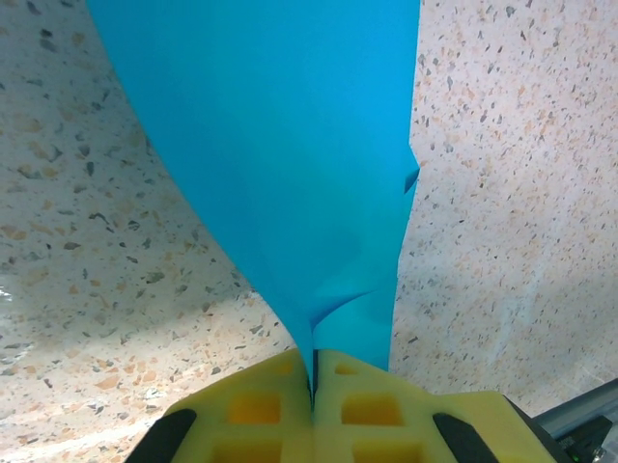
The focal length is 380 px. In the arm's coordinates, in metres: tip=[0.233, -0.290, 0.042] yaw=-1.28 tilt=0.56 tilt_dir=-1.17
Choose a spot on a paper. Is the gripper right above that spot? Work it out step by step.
Paper: pixel (271, 103)
Spot straight below the gripper: (264, 308)
Gap right in the image ≈ 0.005 m
Gap up in the image ≈ 0.060 m
Image right, in the arm's axes = (cos(yaw), sin(yaw)) = (cos(-1.28), sin(-1.28)) = (0.287, -0.958)
Image up, in the arm's axes = (-sin(yaw), cos(yaw)) = (0.958, 0.287)
Move = gap right × image right + gap up × image up = 0.005 × (0.287, -0.958) + 0.060 × (0.958, 0.287) = (0.059, 0.012) m
New position = tip + move = (0.233, -0.290) + (0.059, 0.012) = (0.292, -0.278) m
Distance to move = √(0.059² + 0.012²) = 0.060 m
Lined up (within 0.02 m)? 0.060 ≥ 0.02, so no
